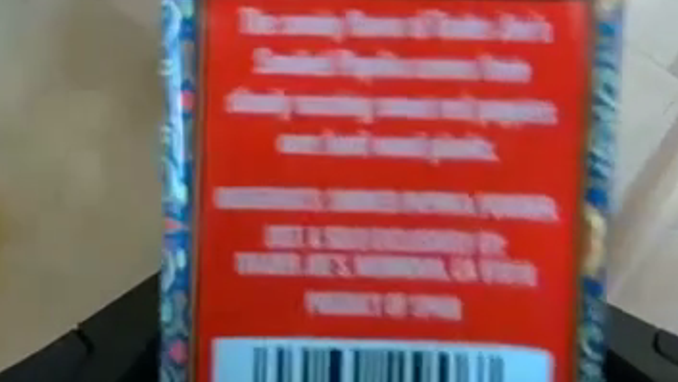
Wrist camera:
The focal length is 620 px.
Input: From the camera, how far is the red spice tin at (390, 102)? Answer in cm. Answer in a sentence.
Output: The range from the camera to the red spice tin at (390, 102) is 5.8 cm.
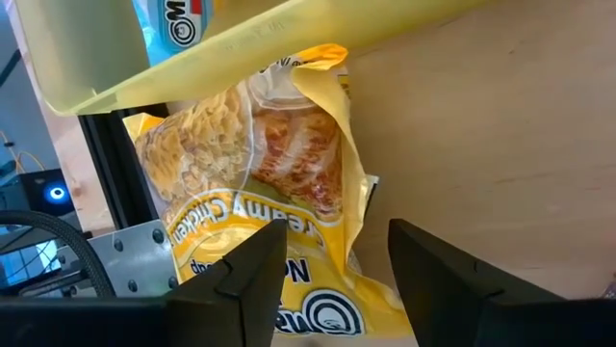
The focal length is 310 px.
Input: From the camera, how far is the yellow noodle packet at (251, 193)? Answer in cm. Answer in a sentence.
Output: The range from the camera to the yellow noodle packet at (251, 193) is 10.6 cm.
